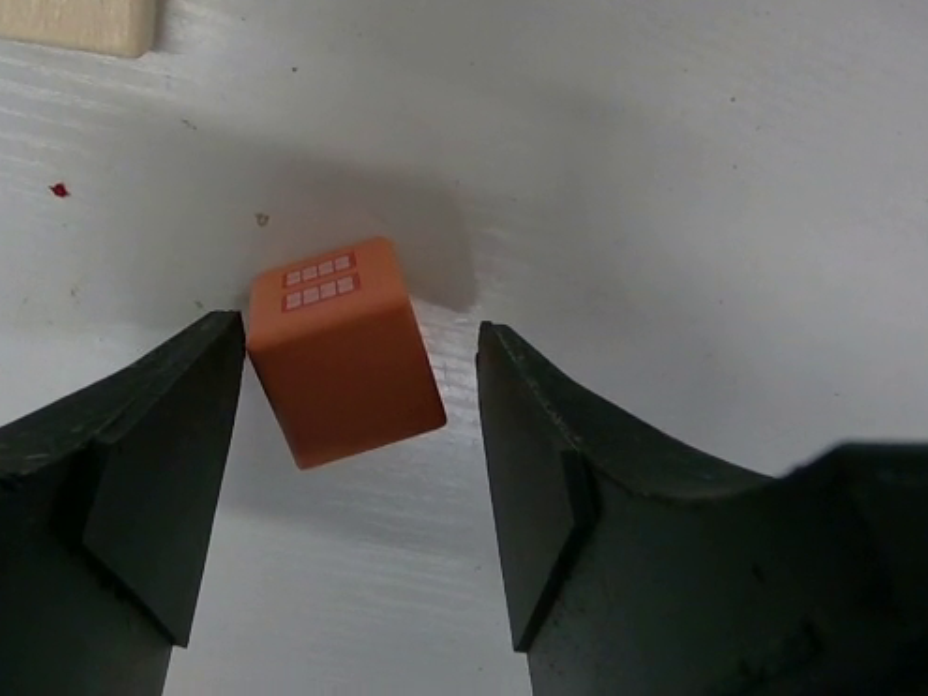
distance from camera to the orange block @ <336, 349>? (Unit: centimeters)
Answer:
Estimated at 13.0 centimeters.
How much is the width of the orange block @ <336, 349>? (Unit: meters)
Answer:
About 0.030 meters, judging by the image.
